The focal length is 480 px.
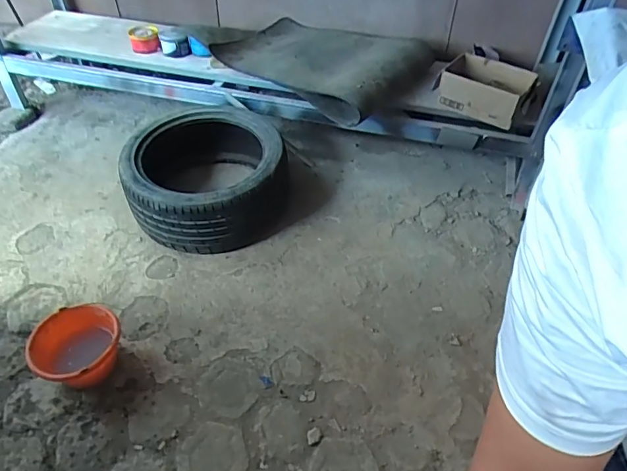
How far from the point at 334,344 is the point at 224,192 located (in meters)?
0.62

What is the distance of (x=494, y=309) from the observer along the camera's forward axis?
1585mm

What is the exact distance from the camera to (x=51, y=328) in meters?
1.31

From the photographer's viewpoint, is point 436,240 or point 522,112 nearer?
point 522,112

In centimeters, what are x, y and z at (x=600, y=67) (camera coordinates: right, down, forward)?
(67.5, -39.3, 111.9)

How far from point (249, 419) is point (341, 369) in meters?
0.32

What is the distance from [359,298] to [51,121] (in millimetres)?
1684

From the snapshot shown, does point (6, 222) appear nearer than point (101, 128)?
Yes

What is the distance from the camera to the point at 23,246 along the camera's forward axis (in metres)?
1.74

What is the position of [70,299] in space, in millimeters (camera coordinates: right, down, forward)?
(-817, 216, 1600)

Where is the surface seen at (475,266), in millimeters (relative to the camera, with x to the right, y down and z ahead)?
(584, 113, 1716)

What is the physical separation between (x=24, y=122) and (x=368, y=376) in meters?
1.95

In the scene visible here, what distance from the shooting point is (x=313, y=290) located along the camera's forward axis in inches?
66.19

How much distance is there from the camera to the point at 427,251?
178.3 centimetres

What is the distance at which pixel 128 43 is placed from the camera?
1.92 m

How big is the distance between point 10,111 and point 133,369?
1.57 metres

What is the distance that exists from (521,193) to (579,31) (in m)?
0.67

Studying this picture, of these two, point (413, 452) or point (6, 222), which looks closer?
point (413, 452)

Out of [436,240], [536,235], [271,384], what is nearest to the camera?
[536,235]

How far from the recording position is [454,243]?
178.1 centimetres

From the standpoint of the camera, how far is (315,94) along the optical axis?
173.3cm

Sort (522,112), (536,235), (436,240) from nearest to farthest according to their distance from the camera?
(536,235), (522,112), (436,240)

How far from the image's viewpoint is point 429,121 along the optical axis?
1.74 metres
